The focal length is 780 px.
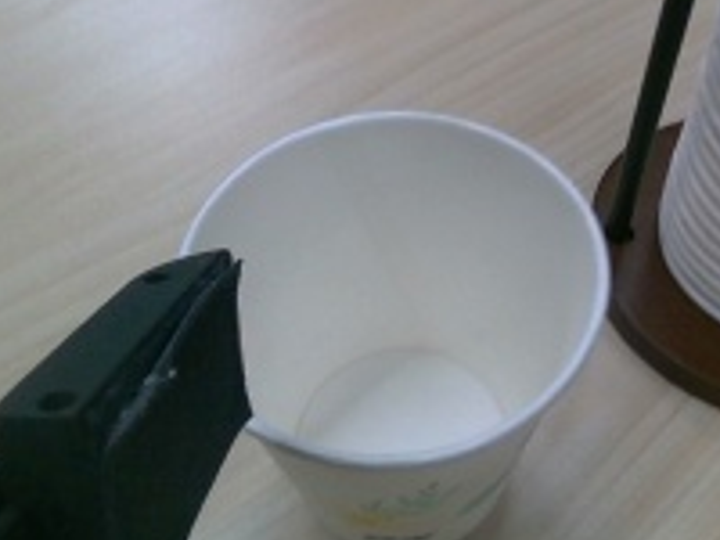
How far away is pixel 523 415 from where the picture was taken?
11.3cm

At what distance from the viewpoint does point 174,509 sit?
0.080 metres

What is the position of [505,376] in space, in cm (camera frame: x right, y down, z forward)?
(3.7, 2.6, 19.3)

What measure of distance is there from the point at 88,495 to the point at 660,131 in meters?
0.223

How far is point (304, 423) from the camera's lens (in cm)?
20.1

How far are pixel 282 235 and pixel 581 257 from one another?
0.060 metres

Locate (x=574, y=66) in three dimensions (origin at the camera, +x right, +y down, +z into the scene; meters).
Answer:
(0.079, -0.075, 0.278)

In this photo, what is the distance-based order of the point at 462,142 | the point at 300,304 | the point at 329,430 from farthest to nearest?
the point at 329,430 > the point at 300,304 > the point at 462,142

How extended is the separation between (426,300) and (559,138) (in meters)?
0.096

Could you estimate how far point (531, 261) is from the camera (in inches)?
6.22

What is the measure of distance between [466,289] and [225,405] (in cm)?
10.0

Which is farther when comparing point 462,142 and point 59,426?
point 462,142

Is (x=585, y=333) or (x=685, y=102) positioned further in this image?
(x=685, y=102)

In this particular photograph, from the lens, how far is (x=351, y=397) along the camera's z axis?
0.670ft

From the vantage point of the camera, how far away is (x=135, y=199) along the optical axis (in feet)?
0.811

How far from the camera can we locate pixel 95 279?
23.0cm

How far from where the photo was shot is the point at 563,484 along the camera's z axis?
0.616ft

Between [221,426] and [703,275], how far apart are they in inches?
5.86

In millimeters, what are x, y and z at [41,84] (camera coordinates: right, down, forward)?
(-108, -64, 281)

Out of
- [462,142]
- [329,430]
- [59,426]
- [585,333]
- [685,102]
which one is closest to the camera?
[59,426]

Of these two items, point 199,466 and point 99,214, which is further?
point 99,214

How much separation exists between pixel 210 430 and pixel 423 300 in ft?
0.366

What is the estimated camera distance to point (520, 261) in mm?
162
